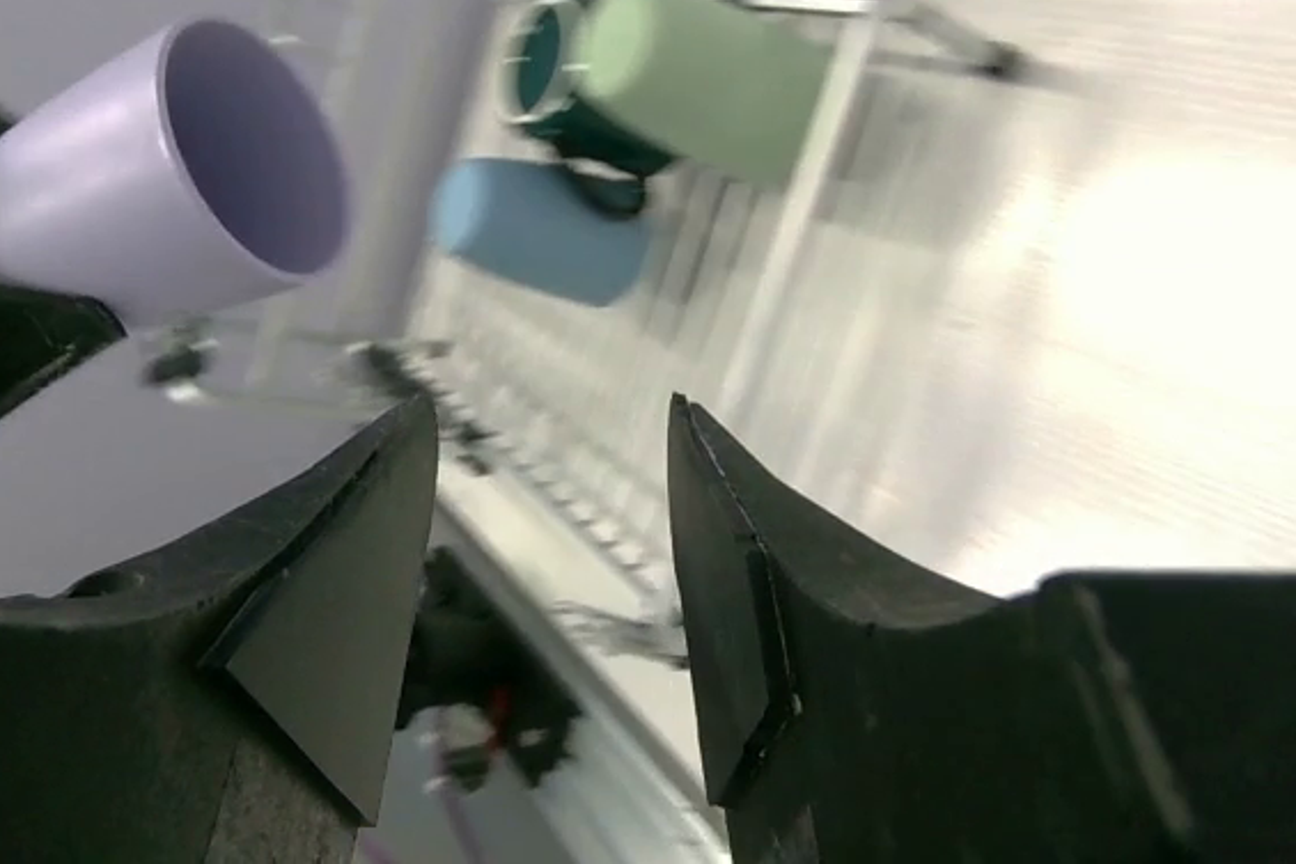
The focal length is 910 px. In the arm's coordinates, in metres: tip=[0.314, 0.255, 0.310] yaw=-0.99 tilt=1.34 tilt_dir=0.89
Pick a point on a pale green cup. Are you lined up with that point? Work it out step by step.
Pale green cup: at (707, 79)
Where the gripper would land, going straight down: (1232, 513)
Error right in the picture ≈ -0.117 m
Error up in the picture ≈ 0.183 m
Picture right, in the arm's axes = (cos(yaw), sin(yaw)) = (cos(-0.99), sin(-0.99)) = (0.549, -0.836)
Picture up, in the arm's axes = (-sin(yaw), cos(yaw)) = (0.836, 0.549)
Move = error right × picture right + error up × picture up = -0.117 × (0.549, -0.836) + 0.183 × (0.836, 0.549) = (0.089, 0.198) m
Target = tip + move = (0.314, 0.255) + (0.089, 0.198) = (0.403, 0.453) m
Length of the move = √(0.089² + 0.198²) = 0.217 m
Lined up (within 0.02 m)? 0.217 ≥ 0.02, so no
